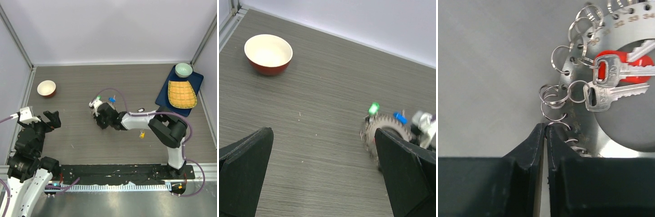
From the lens, the spot at x=592, y=119 is about 146 millimetres away.
The distance from the red tag at x=643, y=62 to the spot at x=584, y=34 is 51 millimetres.
The red tag at x=643, y=62 sits 136 millimetres from the camera.
In camera coordinates, the spot at x=646, y=143 has a depth of 148 millimetres.
The actual distance between the spot at x=646, y=143 and the spot at x=456, y=22 is close to 193 millimetres.
Checking the spot at x=443, y=90 against the spot at x=584, y=34, the farther from the camera turns out to be the spot at x=443, y=90.
The spot at x=456, y=22 appears at a camera distance of 152 millimetres.
The spot at x=560, y=61 sits 146 millimetres from the camera.
